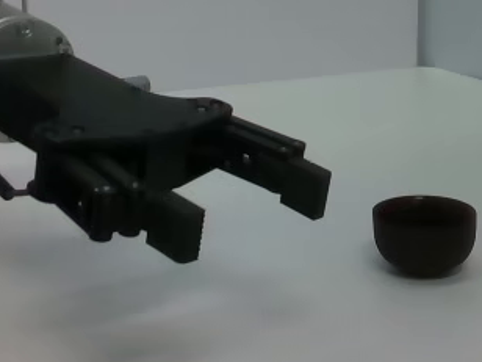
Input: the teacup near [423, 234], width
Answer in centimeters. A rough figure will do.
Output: About 5 cm.
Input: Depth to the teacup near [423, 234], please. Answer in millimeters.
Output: About 446 mm.
